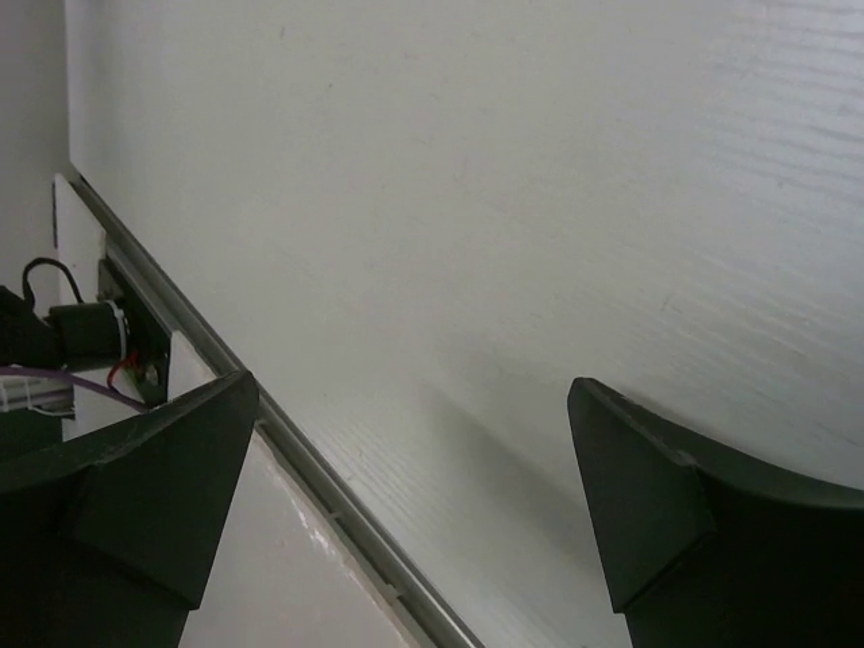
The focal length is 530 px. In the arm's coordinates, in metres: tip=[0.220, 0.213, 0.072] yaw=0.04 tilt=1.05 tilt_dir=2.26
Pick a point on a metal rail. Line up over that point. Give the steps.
Metal rail: pixel (270, 419)
Where the gripper would land: (529, 366)
Error right in the picture ≈ -0.200 m
Error up in the picture ≈ -0.063 m
Picture right, in the arm's axes = (cos(yaw), sin(yaw)) = (cos(0.04), sin(0.04)) = (0.999, 0.040)
Picture up, in the arm's axes = (-sin(yaw), cos(yaw)) = (-0.040, 0.999)
Move = error right × picture right + error up × picture up = -0.200 × (0.999, 0.040) + (-0.063) × (-0.040, 0.999) = (-0.197, -0.071) m
Target = tip + move = (0.220, 0.213) + (-0.197, -0.071) = (0.023, 0.142) m
Distance to move = √((-0.197)² + (-0.071)²) = 0.209 m
Lined up before the move (within 0.02 m)? 0.209 ≥ 0.02, so no
